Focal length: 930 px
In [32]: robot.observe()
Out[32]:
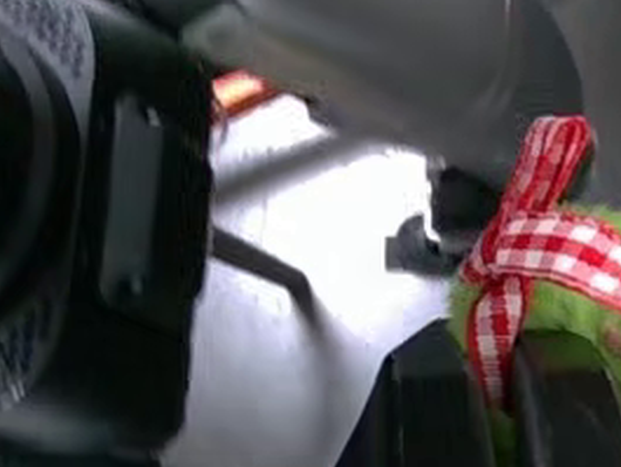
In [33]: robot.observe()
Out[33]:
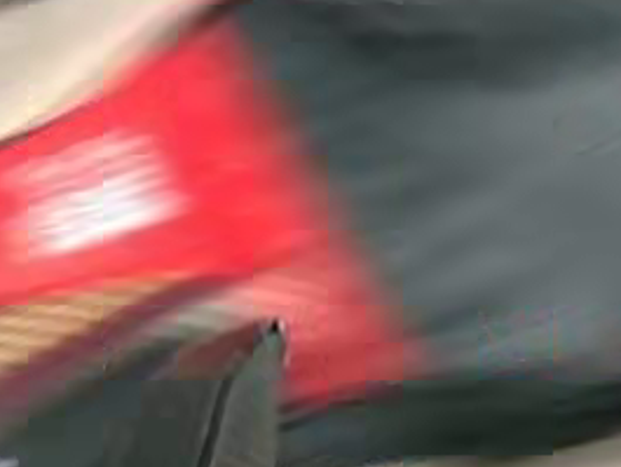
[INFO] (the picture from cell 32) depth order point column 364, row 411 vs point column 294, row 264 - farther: point column 294, row 264
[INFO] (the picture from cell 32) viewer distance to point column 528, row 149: 9.1 cm
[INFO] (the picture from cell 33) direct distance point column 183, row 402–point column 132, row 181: 16.5 cm
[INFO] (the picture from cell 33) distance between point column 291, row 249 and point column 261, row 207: 1.5 cm
